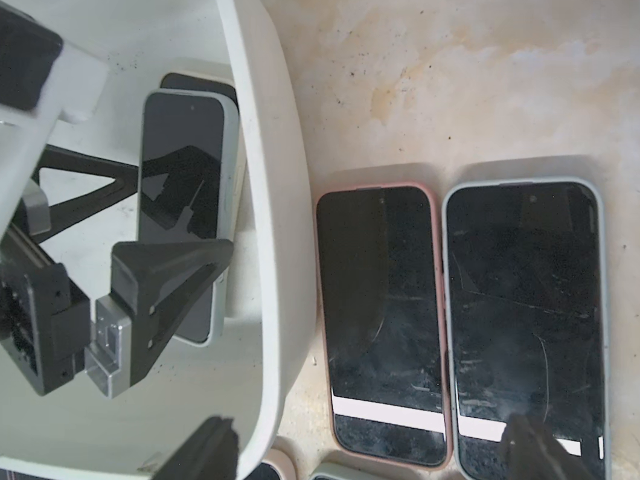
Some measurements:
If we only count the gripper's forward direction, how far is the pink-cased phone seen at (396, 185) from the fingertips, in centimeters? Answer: approximately 13.4 cm
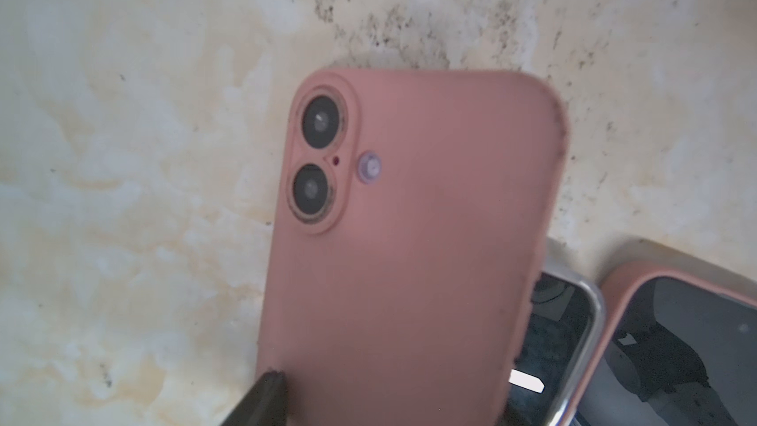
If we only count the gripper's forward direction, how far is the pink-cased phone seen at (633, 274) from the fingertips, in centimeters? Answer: approximately 1.6 cm
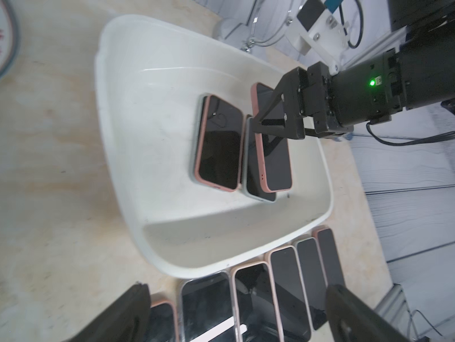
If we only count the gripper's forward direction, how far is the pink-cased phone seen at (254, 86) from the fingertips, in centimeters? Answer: approximately 22.4 cm
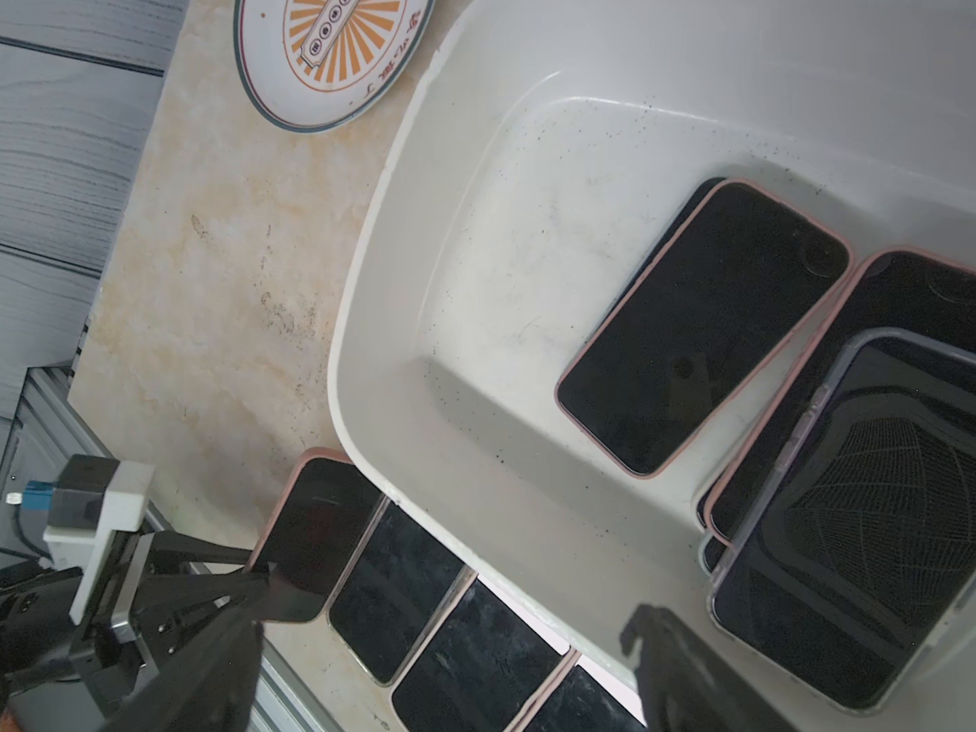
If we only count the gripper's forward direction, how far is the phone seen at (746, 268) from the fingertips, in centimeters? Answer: approximately 16.6 cm
